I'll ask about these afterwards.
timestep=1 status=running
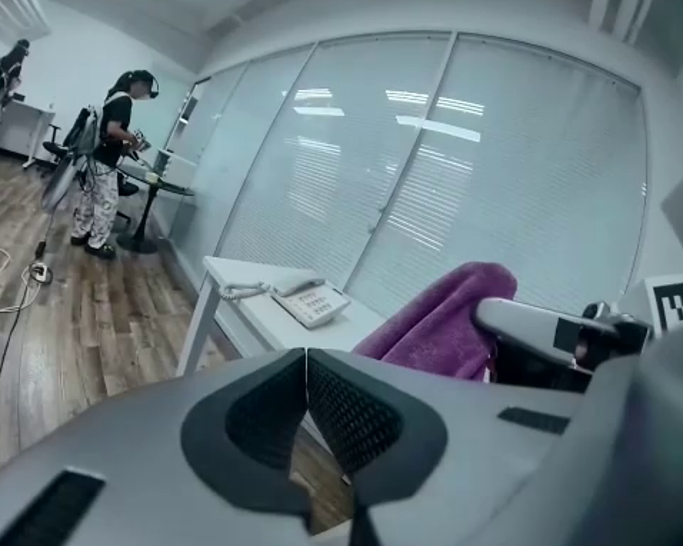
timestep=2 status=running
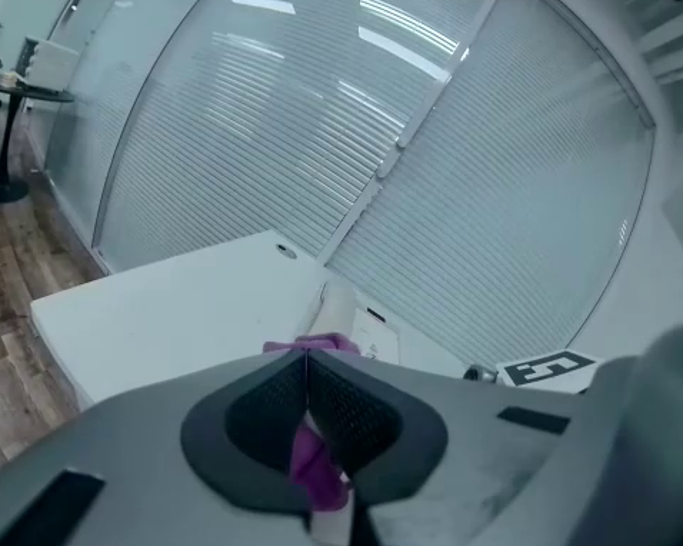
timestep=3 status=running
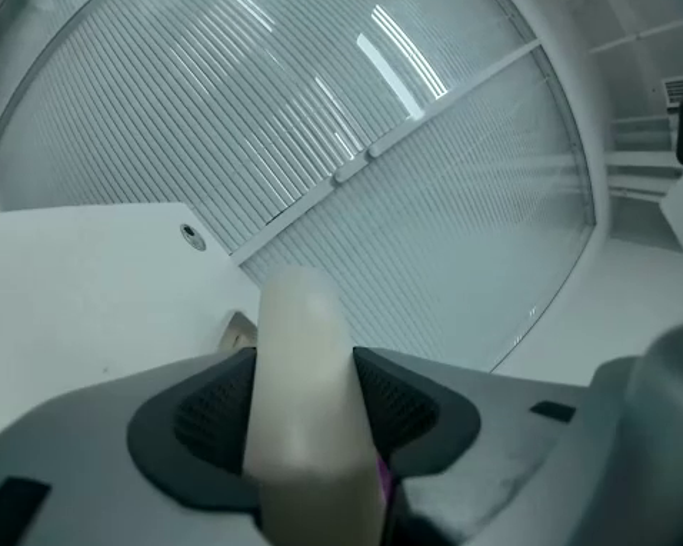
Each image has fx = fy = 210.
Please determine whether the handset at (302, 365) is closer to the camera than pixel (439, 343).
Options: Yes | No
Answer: Yes
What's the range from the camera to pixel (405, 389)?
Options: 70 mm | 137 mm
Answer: 70 mm
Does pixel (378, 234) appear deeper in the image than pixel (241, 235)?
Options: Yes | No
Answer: Yes
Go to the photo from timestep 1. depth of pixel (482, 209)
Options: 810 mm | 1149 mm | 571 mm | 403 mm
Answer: 810 mm
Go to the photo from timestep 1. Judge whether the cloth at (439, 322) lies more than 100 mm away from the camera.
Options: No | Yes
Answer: Yes
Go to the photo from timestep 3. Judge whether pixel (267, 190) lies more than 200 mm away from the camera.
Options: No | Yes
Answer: Yes
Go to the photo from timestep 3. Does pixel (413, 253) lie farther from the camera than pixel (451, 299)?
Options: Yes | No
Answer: No
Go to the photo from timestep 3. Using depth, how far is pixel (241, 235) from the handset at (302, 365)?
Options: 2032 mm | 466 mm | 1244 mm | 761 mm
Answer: 466 mm
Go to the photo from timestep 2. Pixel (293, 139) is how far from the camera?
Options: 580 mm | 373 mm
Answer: 580 mm
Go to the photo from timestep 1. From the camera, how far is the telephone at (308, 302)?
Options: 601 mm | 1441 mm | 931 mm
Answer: 601 mm
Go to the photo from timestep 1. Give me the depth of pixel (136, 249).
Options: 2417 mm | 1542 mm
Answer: 1542 mm
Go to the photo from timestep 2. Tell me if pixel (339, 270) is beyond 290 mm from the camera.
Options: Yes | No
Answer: Yes
